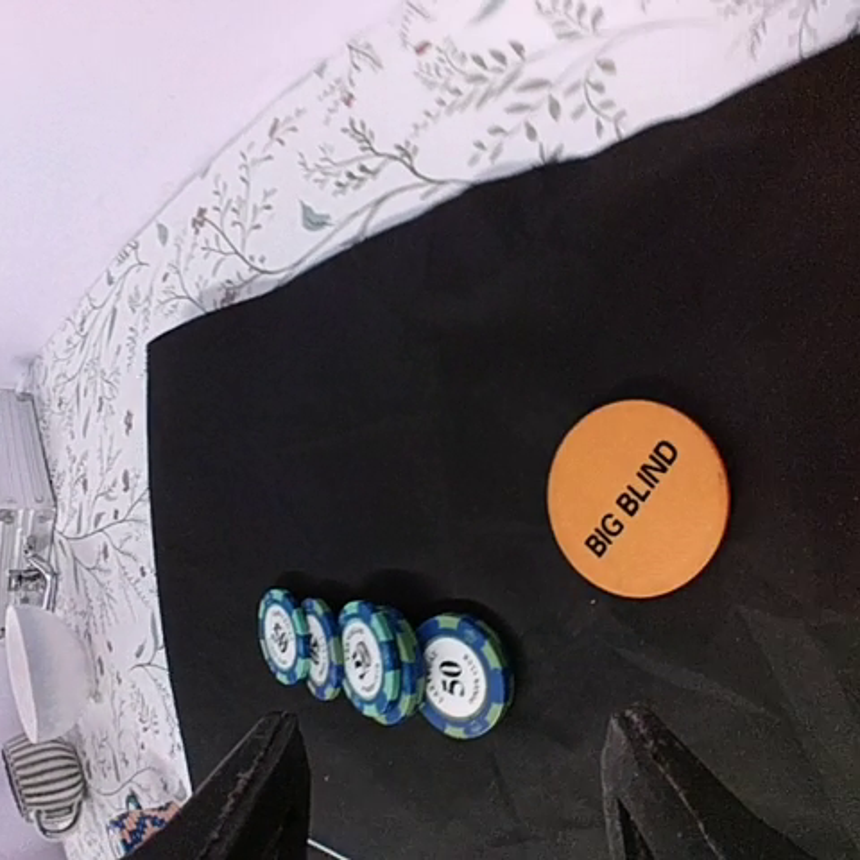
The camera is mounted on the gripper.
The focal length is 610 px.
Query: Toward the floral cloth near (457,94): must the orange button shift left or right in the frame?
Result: left
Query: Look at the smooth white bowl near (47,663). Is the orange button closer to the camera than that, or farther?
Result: closer
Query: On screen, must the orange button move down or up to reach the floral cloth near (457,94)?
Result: up
